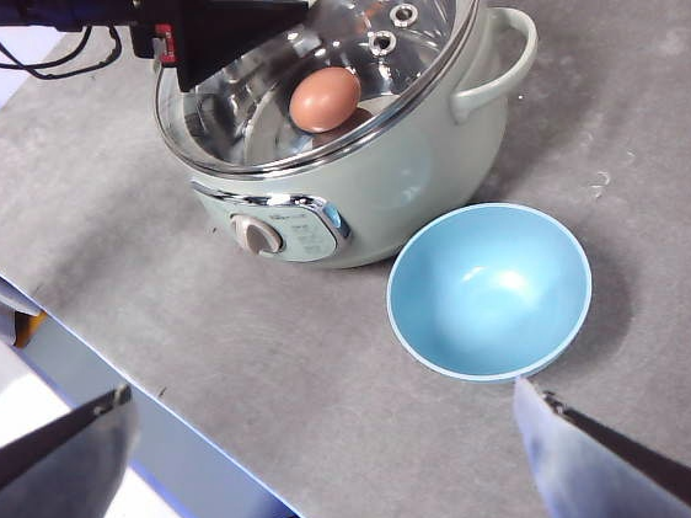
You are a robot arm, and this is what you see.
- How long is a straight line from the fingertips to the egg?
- 33.2 cm
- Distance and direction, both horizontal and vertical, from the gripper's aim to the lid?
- Left by 7.8 cm and up by 4.8 cm
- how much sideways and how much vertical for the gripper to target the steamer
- Right by 4.2 cm and up by 0.9 cm
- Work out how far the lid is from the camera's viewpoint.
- 46.0 cm
